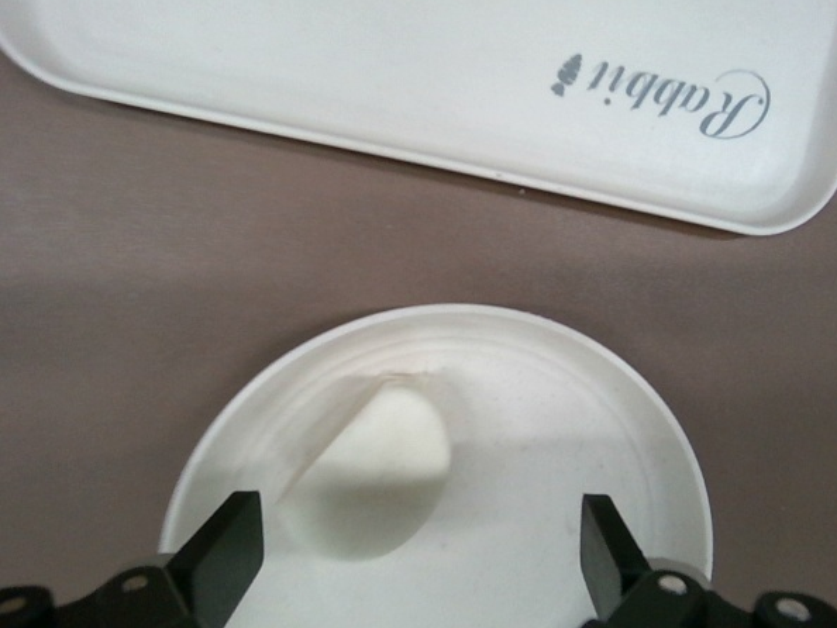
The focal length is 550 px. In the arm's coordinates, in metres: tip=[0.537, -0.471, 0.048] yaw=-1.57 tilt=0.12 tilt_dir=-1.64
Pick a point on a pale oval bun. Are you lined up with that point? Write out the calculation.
Pale oval bun: pixel (383, 459)
Going straight down, the gripper lands at: (416, 488)
Gap right in the picture ≈ -0.011 m
Gap up in the picture ≈ 0.013 m
Picture right, in the arm's axes = (cos(yaw), sin(yaw)) = (cos(-1.57), sin(-1.57)) = (0.001, -1.000)
Picture up, in the arm's axes = (-sin(yaw), cos(yaw)) = (1.000, 0.001)
Move = gap right × picture right + gap up × picture up = -0.011 × (0.001, -1.000) + 0.013 × (1.000, 0.001) = (0.013, 0.011) m
Target = tip + move = (0.537, -0.471) + (0.013, 0.011) = (0.550, -0.460) m
Length of the move = √(0.013² + 0.011²) = 0.017 m
Lined up (within 0.02 m)? 0.017 < 0.02, so yes
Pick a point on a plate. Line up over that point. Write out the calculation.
Plate: pixel (641, 424)
Going straight down, the gripper lands at: (416, 488)
Gap right in the picture ≈ 0.082 m
Gap up in the picture ≈ 0.020 m
Picture right, in the arm's axes = (cos(yaw), sin(yaw)) = (cos(-1.57), sin(-1.57)) = (0.001, -1.000)
Picture up, in the arm's axes = (-sin(yaw), cos(yaw)) = (1.000, 0.001)
Move = gap right × picture right + gap up × picture up = 0.082 × (0.001, -1.000) + 0.020 × (1.000, 0.001) = (0.020, -0.082) m
Target = tip + move = (0.537, -0.471) + (0.020, -0.082) = (0.557, -0.553) m
Length of the move = √(0.020² + (-0.082)²) = 0.084 m
Already lined up (within 0.02 m)? 0.084 ≥ 0.02, so no
